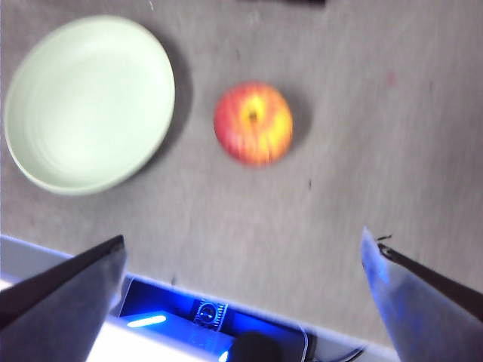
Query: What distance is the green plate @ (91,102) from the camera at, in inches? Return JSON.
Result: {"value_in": 15.4}
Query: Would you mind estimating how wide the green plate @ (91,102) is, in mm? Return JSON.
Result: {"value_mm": 201}
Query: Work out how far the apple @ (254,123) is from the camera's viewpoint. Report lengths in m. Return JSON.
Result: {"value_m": 0.288}
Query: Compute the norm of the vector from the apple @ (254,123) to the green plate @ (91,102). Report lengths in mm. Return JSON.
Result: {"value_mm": 214}
